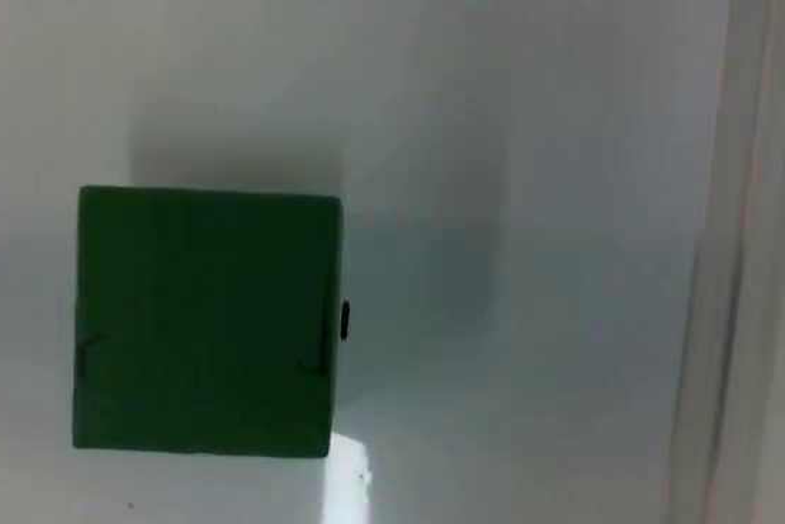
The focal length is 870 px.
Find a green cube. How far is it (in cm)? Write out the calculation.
Pixel: (207, 320)
Opposite edges: (207, 452), (215, 190)
Apparent span = sqrt((215 - 207)^2 + (452 - 190)^2) = 262 px
Real span: about 5.1 cm
Depth = focal length * real span / apparent span = 870 * 5.1 / 262 = 16.9 cm
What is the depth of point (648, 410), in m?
0.22
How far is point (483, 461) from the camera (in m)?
0.22
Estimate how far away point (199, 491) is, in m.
0.22
